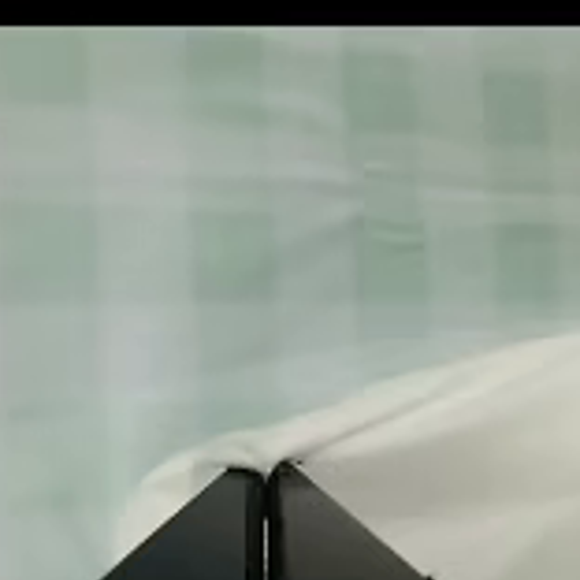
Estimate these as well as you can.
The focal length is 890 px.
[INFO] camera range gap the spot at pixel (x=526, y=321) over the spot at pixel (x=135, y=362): 3.0 in
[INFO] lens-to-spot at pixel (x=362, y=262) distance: 16.0 in
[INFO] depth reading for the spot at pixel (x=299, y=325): 15.4 in
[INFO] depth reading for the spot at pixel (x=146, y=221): 14.6 in
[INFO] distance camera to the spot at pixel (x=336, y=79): 16.4 in
